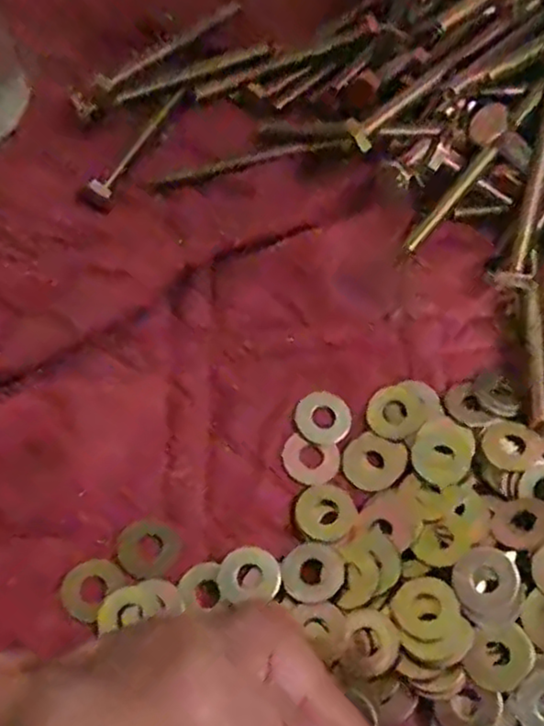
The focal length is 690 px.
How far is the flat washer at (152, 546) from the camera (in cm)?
27.8
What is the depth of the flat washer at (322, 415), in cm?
30.3
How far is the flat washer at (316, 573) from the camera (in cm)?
27.5
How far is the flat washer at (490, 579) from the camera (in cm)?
26.5
